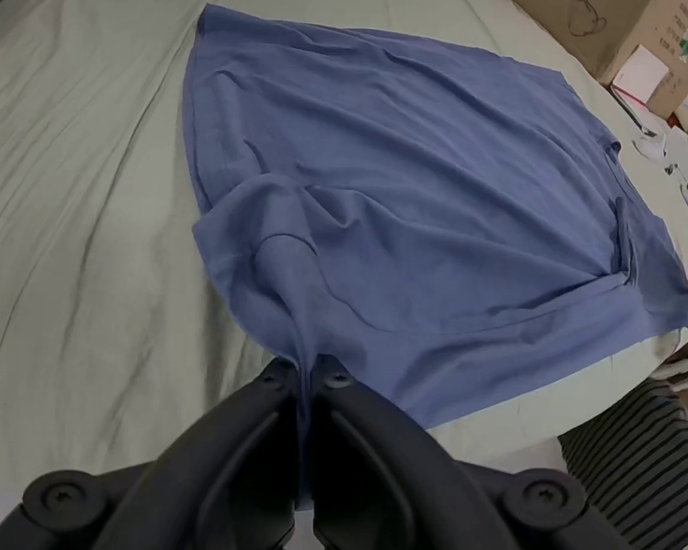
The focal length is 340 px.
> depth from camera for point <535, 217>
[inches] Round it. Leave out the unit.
11
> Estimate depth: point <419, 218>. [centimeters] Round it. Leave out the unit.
26
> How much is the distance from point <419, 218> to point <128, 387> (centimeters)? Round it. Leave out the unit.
23
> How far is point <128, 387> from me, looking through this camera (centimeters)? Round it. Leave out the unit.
17
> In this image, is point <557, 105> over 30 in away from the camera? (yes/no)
No
